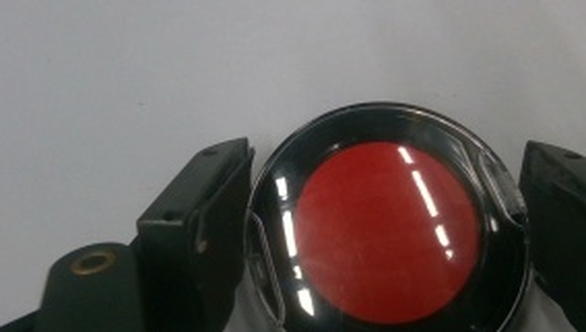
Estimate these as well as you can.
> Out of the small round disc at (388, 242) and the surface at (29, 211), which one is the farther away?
The surface at (29, 211).
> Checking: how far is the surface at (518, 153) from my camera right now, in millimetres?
Approx. 107 millimetres.
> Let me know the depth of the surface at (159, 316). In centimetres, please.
Approx. 7.0 centimetres.
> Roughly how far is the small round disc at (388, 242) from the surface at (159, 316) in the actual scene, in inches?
Approx. 1.5 inches.
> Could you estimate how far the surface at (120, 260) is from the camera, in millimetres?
Approx. 67 millimetres.
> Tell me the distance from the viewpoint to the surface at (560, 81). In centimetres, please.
Approx. 11.5 centimetres.
